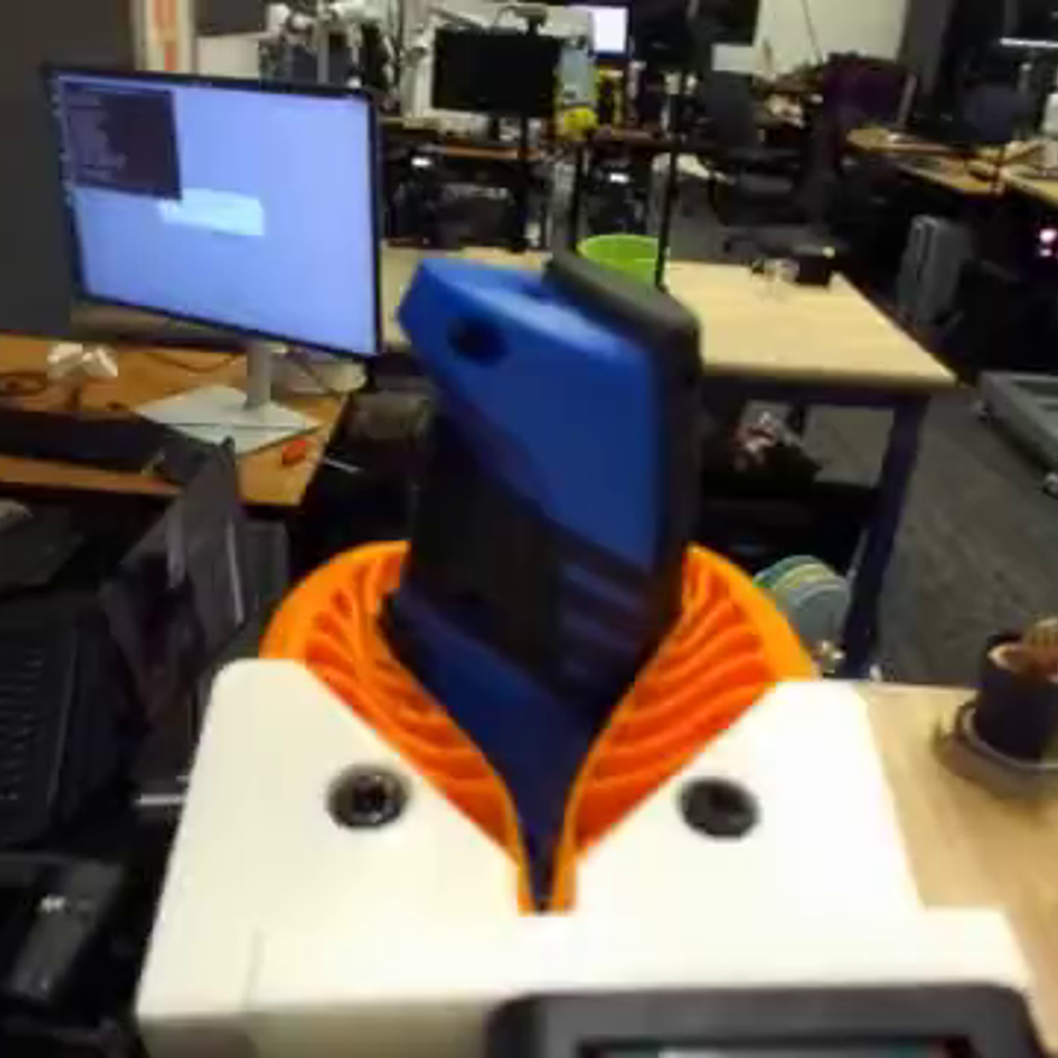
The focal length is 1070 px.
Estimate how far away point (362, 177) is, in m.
1.55
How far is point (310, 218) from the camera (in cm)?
163.4
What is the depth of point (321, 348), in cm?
172.5
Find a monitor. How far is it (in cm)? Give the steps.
Location: (216, 166)
Endpoints: (207, 323), (225, 79)
Apparent span = √((225 - 207)² + (323 - 79)²) = 245 px
Physical span ≈ 40.3 cm
Depth = focal length · physical span / apparent span = 1070 · 40.3 / 245 = 176.0 cm
